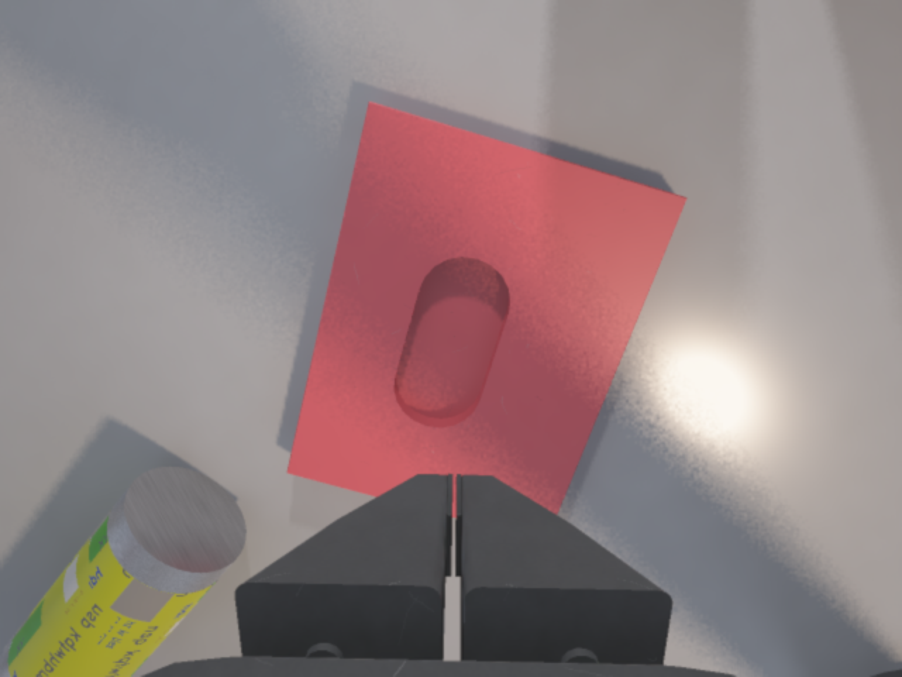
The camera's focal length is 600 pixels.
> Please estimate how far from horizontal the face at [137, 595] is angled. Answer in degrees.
7
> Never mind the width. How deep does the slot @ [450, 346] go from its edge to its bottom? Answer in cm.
0.9
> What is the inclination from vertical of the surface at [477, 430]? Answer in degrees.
90
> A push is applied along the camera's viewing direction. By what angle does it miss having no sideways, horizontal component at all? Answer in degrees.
19
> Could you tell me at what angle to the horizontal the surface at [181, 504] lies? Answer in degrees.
90
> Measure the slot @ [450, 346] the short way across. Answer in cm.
3.9
